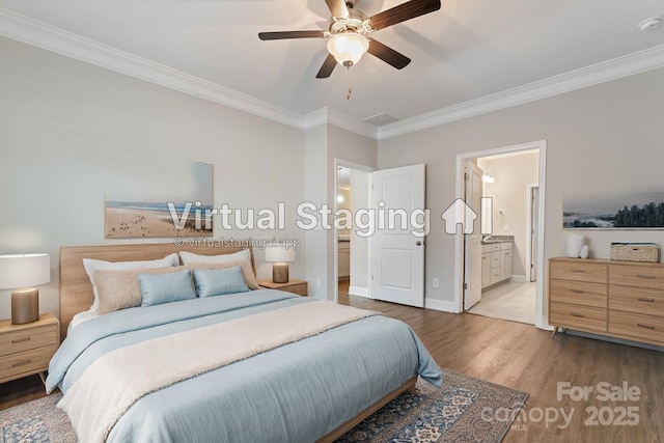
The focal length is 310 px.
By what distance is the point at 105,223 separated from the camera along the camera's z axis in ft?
9.59

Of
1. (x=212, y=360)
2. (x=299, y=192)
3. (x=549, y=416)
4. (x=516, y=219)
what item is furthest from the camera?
(x=516, y=219)

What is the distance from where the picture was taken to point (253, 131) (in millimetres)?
4098

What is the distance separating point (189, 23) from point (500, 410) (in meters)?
3.67

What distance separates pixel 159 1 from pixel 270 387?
2.69 metres

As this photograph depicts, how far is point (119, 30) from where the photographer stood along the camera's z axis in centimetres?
263

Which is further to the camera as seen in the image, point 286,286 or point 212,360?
point 286,286

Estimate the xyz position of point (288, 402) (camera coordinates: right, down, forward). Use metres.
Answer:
(-0.19, 0.82, 1.42)

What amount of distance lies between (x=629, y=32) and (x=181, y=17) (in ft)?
12.1

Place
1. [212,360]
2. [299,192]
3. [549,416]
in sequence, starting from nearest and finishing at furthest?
[212,360]
[549,416]
[299,192]

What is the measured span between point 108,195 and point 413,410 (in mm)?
3153

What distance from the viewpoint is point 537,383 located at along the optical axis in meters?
2.42

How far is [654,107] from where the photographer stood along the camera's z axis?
9.93 ft

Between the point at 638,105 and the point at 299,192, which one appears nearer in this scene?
the point at 638,105

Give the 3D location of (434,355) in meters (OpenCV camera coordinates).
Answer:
(0.97, 1.27, 2.97)

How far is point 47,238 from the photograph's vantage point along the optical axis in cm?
263

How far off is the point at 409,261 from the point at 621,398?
2.74 meters

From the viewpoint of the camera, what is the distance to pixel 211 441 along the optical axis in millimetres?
1185

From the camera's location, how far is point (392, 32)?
8.63 feet

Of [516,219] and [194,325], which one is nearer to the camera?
[194,325]

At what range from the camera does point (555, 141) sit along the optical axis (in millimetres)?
3574

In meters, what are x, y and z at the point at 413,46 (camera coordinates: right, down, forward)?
(0.73, -1.57, 2.82)

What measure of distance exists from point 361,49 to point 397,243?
126 inches
